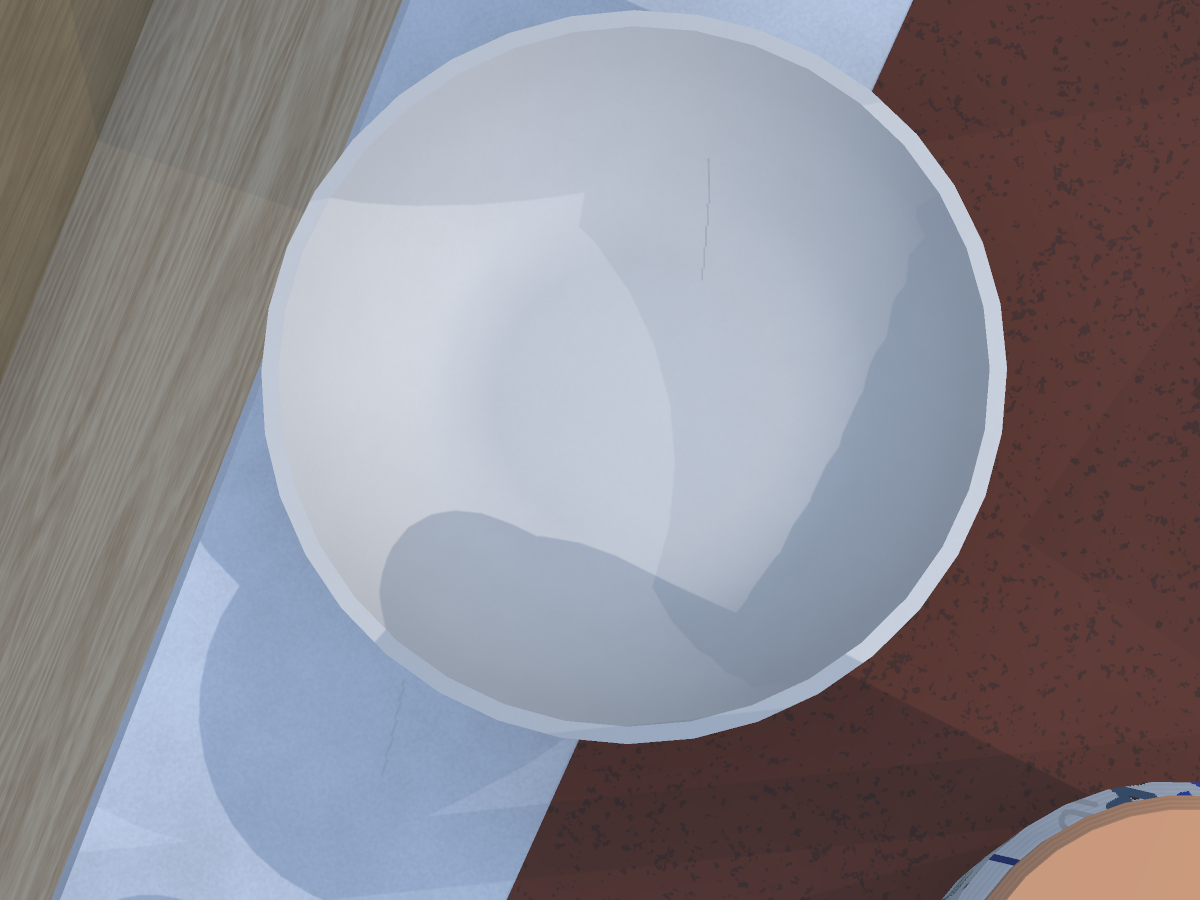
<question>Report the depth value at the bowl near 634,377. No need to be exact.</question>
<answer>approximately 57 cm</answer>
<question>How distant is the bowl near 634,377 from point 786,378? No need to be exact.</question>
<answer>approximately 3 cm</answer>
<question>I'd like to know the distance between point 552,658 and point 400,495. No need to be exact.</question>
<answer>approximately 4 cm</answer>
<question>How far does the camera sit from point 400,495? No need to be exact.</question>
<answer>approximately 56 cm</answer>
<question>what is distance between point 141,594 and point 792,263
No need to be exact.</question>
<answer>approximately 88 cm</answer>
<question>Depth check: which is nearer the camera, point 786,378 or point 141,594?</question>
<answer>point 786,378</answer>
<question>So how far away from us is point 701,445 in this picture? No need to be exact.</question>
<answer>approximately 57 cm</answer>
